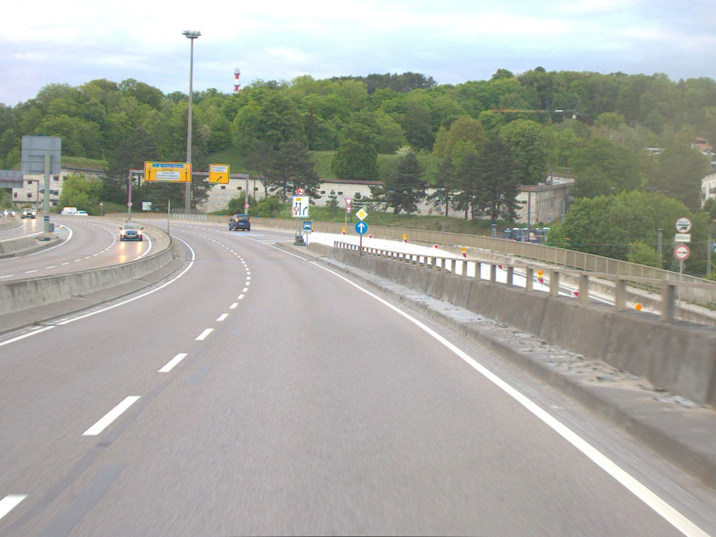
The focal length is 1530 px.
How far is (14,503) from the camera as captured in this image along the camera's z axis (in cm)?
892

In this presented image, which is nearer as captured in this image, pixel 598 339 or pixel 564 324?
pixel 598 339

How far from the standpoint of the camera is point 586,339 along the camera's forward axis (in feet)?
62.2

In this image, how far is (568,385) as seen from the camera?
1567cm

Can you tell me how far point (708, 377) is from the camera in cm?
1281

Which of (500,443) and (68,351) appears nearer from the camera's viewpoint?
(500,443)

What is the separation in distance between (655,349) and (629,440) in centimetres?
331

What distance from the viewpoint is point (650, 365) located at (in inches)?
595

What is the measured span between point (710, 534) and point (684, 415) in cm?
411

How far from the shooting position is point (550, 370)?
56.3ft

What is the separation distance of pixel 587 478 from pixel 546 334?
12.2 meters

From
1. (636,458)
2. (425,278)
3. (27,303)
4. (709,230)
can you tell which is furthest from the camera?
(709,230)

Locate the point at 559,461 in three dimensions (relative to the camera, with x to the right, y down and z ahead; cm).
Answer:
(143, 135, 1088)

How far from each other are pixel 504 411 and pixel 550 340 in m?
7.36

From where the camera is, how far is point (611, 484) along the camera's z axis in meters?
9.76

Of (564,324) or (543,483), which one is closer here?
(543,483)

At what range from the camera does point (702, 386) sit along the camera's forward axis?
12980 millimetres

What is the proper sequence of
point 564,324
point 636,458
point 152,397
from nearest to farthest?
1. point 636,458
2. point 152,397
3. point 564,324

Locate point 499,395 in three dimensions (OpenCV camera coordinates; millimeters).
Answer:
(1426, 1273, 15481)

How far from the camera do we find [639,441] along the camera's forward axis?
11924 millimetres

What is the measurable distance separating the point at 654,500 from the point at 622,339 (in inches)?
301

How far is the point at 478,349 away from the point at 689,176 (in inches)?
1566

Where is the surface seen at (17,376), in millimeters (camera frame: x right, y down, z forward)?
(-3803, 1199, 17105)
